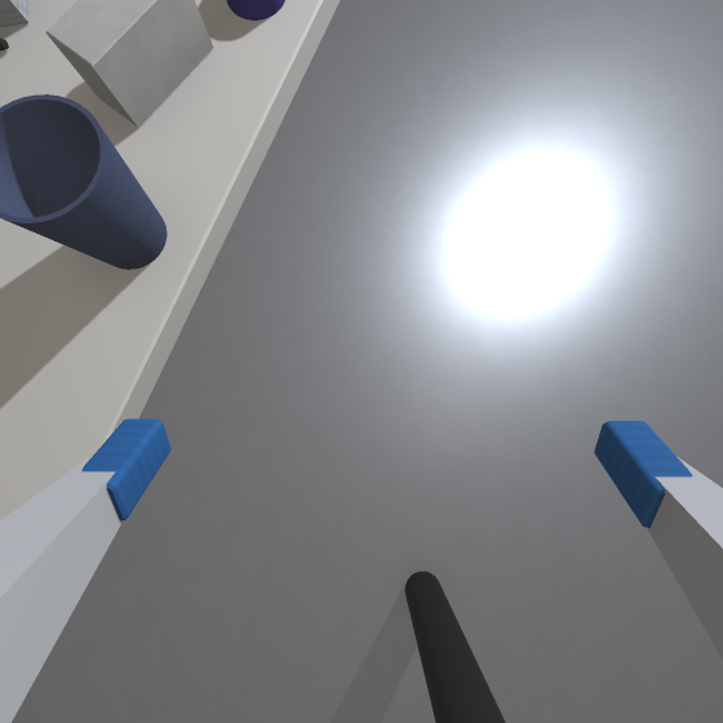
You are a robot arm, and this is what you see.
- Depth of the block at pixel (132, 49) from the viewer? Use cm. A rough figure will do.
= 29
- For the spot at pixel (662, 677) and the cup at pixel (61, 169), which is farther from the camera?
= spot at pixel (662, 677)
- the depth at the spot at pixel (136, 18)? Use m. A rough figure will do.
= 0.28
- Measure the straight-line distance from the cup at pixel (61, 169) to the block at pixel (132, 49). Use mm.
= 98
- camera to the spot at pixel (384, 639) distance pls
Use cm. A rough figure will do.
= 104
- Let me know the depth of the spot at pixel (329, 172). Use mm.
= 1233
